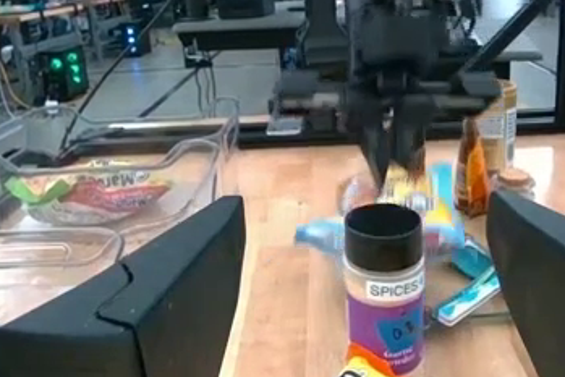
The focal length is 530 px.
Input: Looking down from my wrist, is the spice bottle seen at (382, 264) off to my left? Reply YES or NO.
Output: NO
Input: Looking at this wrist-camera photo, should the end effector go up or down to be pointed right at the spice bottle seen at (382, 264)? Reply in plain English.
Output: Nudge it down.
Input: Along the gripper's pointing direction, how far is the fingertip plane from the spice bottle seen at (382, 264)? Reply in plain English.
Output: It's 14.8 cm.
